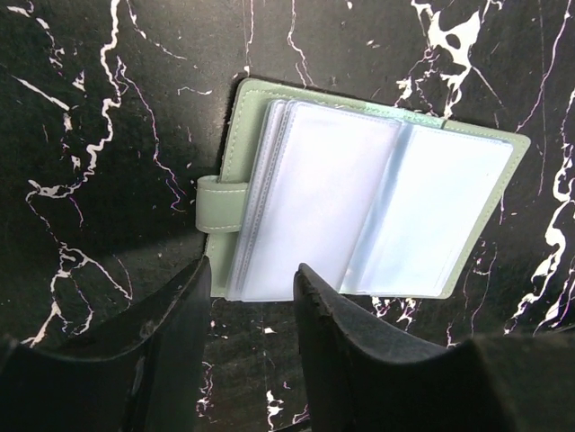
Q1. What is the depth value of the spot at <287, 309>?
A1. 0.218 m

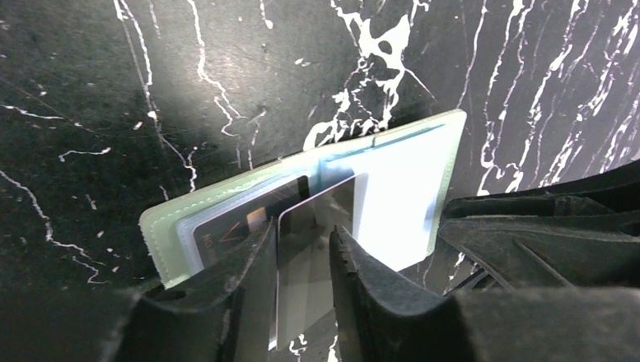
Q2. What is the depth value of the spot at <609, 134>?
A2. 0.392 m

